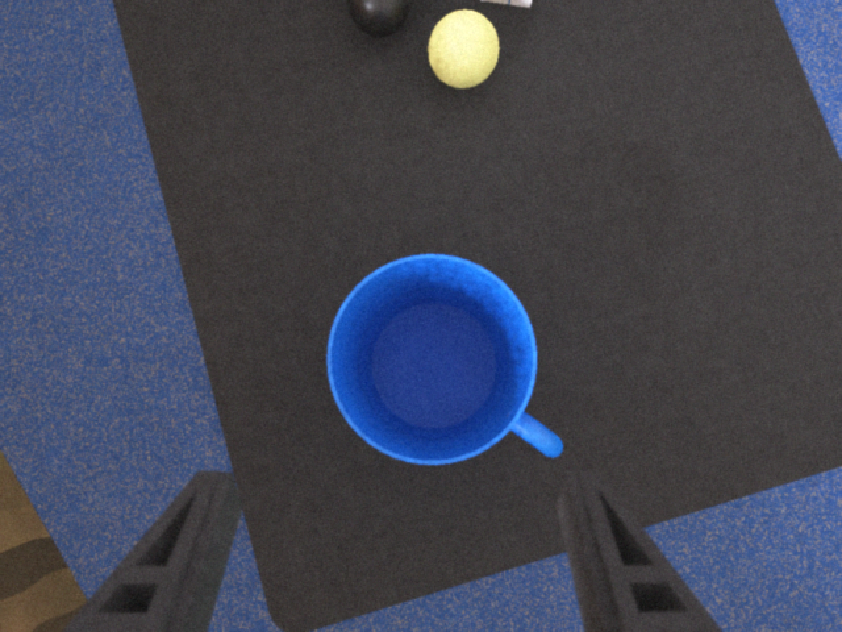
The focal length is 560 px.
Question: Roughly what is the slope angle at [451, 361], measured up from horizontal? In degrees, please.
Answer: 0 deg

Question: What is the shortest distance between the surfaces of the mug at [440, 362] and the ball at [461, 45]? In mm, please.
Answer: 129mm

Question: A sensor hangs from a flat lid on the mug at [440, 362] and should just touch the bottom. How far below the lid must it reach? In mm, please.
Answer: 105mm

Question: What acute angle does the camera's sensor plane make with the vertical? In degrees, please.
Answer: 83 deg

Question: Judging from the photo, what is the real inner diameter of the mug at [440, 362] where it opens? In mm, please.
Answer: 83mm

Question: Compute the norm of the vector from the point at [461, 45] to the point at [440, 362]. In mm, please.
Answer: 184mm

